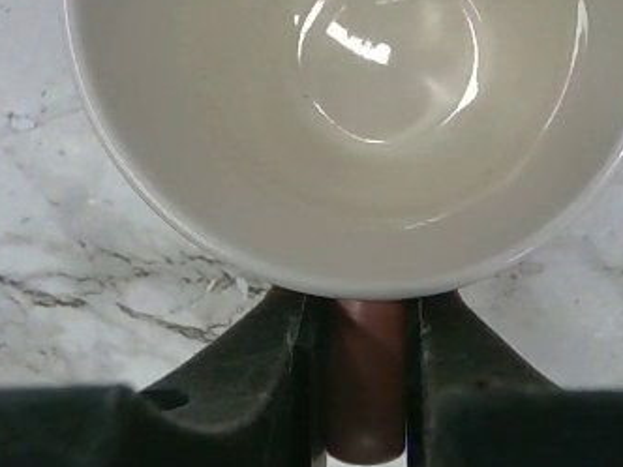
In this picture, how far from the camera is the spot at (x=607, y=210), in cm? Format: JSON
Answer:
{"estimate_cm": 21.1}
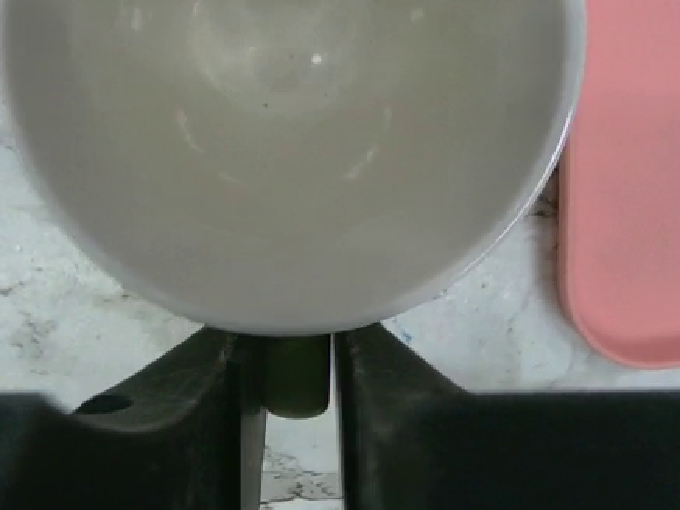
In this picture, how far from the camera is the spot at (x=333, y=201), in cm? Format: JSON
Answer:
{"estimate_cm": 12.0}
